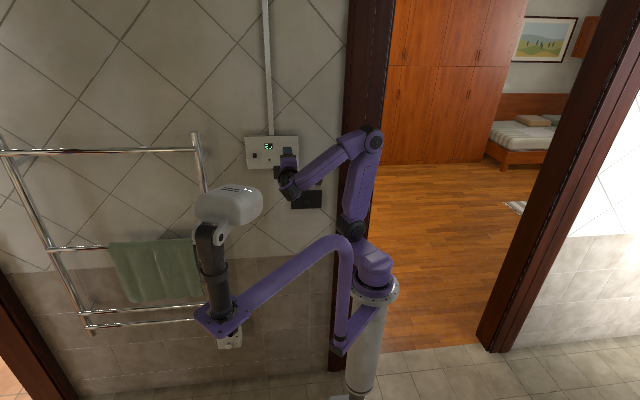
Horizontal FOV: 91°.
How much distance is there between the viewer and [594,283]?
1.719 m

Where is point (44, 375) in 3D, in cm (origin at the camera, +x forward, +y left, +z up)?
(142.2, 123.3, -78.6)

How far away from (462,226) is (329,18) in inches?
104.64

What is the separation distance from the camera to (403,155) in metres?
4.309

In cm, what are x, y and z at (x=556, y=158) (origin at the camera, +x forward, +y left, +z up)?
(136.5, -101.7, 17.8)

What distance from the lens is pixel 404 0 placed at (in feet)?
11.174

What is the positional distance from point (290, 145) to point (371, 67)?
36.2cm

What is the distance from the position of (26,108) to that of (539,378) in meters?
2.584

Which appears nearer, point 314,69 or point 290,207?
point 314,69

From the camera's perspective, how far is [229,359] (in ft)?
5.355

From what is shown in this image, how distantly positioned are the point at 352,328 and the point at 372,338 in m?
0.217

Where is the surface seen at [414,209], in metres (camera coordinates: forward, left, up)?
(3.344, -0.995, -0.100)

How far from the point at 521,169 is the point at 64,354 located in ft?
16.459

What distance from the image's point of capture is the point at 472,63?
150.65 inches

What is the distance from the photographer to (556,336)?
1922mm

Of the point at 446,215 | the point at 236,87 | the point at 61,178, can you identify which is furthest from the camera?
the point at 446,215

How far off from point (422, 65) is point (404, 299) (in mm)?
2820

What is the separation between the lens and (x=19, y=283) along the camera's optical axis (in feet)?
4.088

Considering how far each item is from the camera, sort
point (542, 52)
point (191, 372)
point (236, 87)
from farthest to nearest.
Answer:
point (542, 52)
point (191, 372)
point (236, 87)

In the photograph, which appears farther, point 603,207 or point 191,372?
point 191,372

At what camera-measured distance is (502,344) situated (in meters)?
1.854

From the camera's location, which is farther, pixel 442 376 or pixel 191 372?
pixel 442 376

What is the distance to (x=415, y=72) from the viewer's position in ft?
12.437
